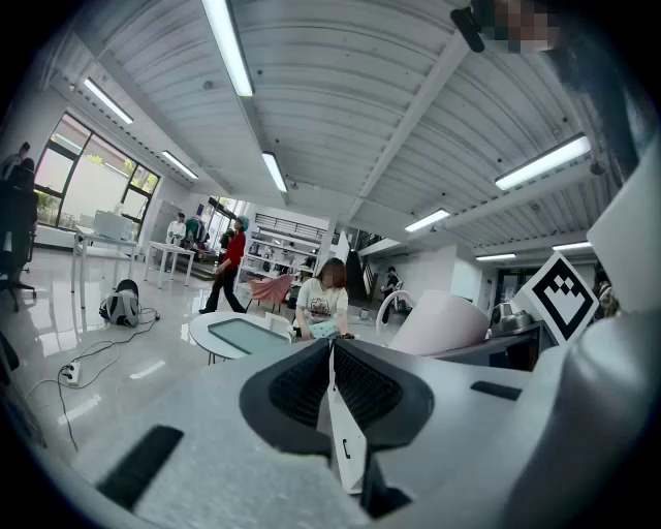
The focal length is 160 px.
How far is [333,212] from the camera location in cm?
446.3

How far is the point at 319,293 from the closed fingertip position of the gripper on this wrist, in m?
1.367

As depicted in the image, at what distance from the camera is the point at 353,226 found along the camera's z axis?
4.561m

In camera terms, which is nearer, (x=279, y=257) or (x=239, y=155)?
(x=239, y=155)

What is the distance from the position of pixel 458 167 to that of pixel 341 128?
170.0 cm

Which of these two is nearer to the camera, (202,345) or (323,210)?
(202,345)

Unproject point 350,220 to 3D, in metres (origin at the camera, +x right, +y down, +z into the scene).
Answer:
(0.611, -1.283, 4.529)

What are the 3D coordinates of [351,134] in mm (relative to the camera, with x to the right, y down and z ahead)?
(287, -1713, 1722)

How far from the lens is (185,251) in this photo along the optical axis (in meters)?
2.531

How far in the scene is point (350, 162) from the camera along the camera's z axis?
2.306 metres

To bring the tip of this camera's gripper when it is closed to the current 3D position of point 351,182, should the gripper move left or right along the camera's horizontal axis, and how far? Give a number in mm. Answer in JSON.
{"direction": "right", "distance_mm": 419}

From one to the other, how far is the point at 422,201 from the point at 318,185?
2148 millimetres

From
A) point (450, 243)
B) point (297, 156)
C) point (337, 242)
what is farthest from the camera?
point (337, 242)

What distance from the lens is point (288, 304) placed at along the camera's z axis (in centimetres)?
364.4

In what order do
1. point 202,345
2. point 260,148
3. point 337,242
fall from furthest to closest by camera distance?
1. point 337,242
2. point 260,148
3. point 202,345

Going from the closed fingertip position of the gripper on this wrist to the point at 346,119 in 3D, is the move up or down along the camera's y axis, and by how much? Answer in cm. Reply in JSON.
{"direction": "up", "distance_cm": 180.1}

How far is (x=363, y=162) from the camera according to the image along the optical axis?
2.223m

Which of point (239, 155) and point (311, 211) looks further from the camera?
point (311, 211)

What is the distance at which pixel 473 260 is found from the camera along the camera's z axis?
3.893 m

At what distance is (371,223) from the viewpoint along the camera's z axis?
180.85 inches

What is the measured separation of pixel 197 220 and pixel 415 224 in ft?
21.381

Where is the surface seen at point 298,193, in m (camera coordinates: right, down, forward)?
(-0.808, -1.826, 3.837)

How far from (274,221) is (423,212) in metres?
4.248

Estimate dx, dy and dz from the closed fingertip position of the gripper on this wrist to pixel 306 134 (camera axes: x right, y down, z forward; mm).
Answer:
(-349, -1906, 1749)

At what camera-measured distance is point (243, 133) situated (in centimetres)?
189.8

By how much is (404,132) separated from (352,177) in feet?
4.715

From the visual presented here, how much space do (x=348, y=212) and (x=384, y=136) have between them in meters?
2.676
